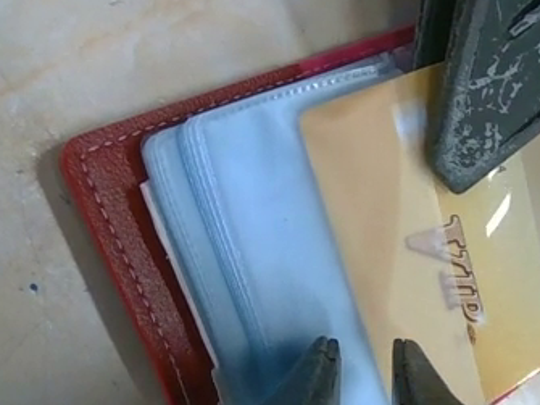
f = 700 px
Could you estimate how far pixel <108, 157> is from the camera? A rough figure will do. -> approx. 0.13 meters
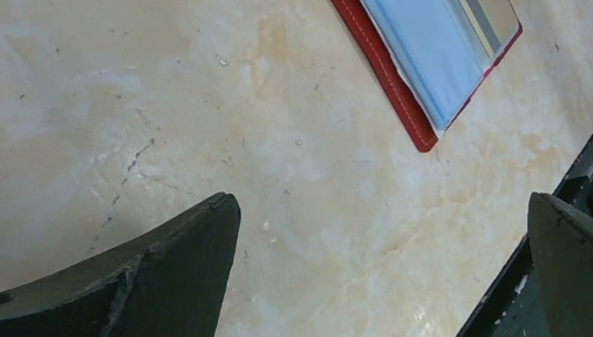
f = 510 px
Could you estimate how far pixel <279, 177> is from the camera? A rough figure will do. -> approx. 0.21 meters
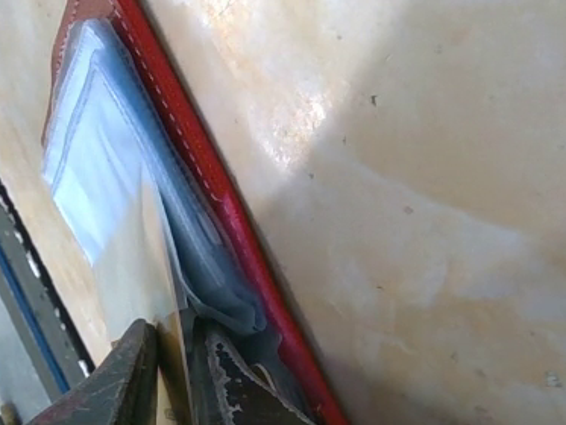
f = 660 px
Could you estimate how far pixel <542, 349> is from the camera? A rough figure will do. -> approx. 0.08 meters
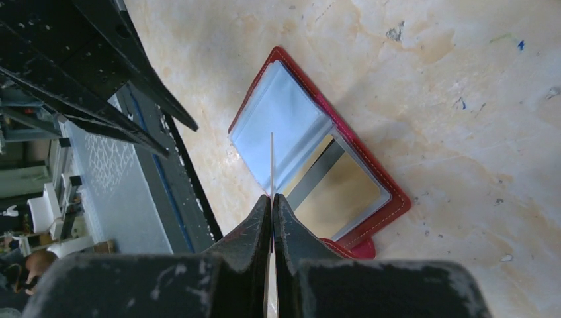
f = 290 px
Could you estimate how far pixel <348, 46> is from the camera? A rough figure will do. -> approx. 0.19 meters
